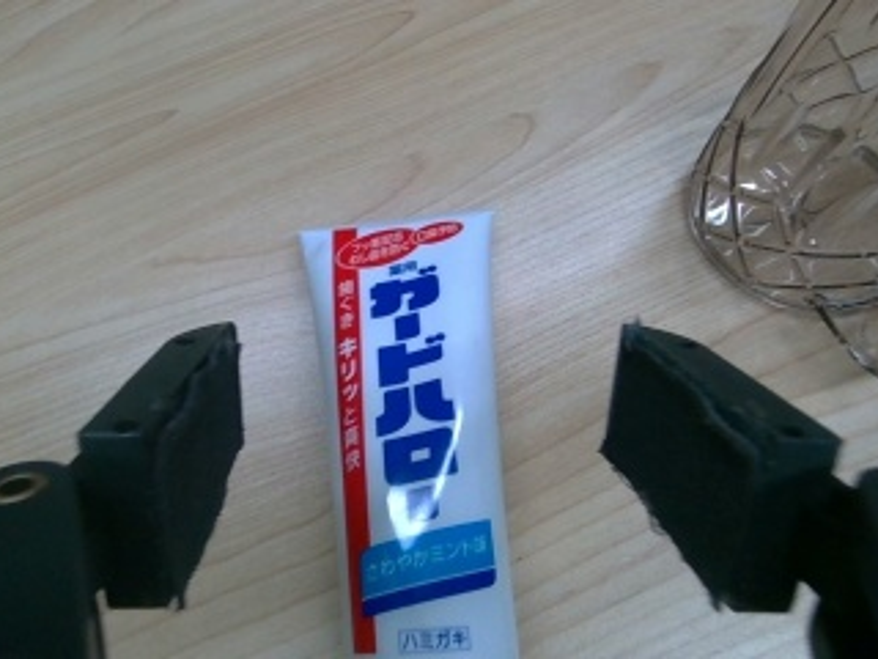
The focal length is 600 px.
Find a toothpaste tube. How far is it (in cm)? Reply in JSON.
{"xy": [401, 273], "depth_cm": 17.1}
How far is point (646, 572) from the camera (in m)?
0.16
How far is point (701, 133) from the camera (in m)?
0.20
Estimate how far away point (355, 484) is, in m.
0.14
